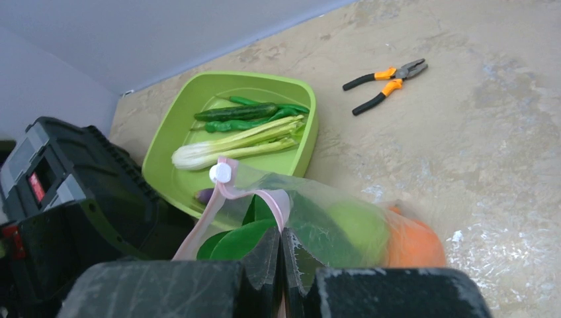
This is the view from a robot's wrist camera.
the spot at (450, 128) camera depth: 0.425 m
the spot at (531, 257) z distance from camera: 0.333 m
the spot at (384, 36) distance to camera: 0.540 m
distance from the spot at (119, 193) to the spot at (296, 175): 0.289 m
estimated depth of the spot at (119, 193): 0.465 m
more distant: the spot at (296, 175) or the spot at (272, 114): the spot at (272, 114)
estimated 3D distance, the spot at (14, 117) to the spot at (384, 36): 0.870 m
